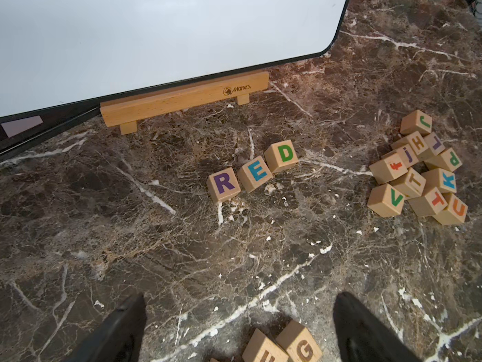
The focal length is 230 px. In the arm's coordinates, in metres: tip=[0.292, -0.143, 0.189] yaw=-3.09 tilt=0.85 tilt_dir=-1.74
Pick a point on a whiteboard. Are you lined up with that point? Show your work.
Whiteboard: pixel (30, 41)
Where the gripper would land, going straight down: (198, 277)
Offset right in the image ≈ -0.151 m
Offset up in the image ≈ 0.169 m
Image right, in the arm's axes = (cos(yaw), sin(yaw)) = (cos(-3.09), sin(-3.09)) = (-0.999, -0.052)
Image up, in the arm's axes = (-sin(yaw), cos(yaw)) = (0.052, -0.999)
Move = offset right · image right + offset up · image up = -0.151 · (-0.999, -0.052) + 0.169 · (0.052, -0.999) = (0.160, -0.161) m
New position = tip + move = (0.292, -0.143) + (0.160, -0.161) = (0.452, -0.304) m
Distance to move = √(0.160² + (-0.161)²) = 0.227 m
Lined up (within 0.02 m)? 0.227 ≥ 0.02, so no
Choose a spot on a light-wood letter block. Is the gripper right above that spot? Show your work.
Light-wood letter block: pixel (295, 339)
Where the gripper would land, going straight down: (198, 277)
Offset right in the image ≈ 0.097 m
Offset up in the image ≈ -0.054 m
Image right, in the arm's axes = (cos(yaw), sin(yaw)) = (cos(-3.09), sin(-3.09)) = (-0.999, -0.052)
Image up, in the arm's axes = (-sin(yaw), cos(yaw)) = (0.052, -0.999)
Move = offset right · image right + offset up · image up = 0.097 · (-0.999, -0.052) + (-0.054) · (0.052, -0.999) = (-0.100, 0.049) m
New position = tip + move = (0.292, -0.143) + (-0.100, 0.049) = (0.192, -0.094) m
Distance to move = √((-0.100)² + 0.049²) = 0.111 m
Lined up (within 0.02 m)? 0.111 ≥ 0.02, so no
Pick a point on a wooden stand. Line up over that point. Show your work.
Wooden stand: pixel (124, 111)
Where the gripper would land, going straight down: (198, 277)
Offset right in the image ≈ -0.087 m
Offset up in the image ≈ 0.148 m
Image right, in the arm's axes = (cos(yaw), sin(yaw)) = (cos(-3.09), sin(-3.09)) = (-0.999, -0.052)
Image up, in the arm's axes = (-sin(yaw), cos(yaw)) = (0.052, -0.999)
Move = offset right · image right + offset up · image up = -0.087 · (-0.999, -0.052) + 0.148 · (0.052, -0.999) = (0.095, -0.143) m
New position = tip + move = (0.292, -0.143) + (0.095, -0.143) = (0.387, -0.286) m
Distance to move = √(0.095² + (-0.143)²) = 0.172 m
Lined up already (within 0.02 m)? 0.172 ≥ 0.02, so no
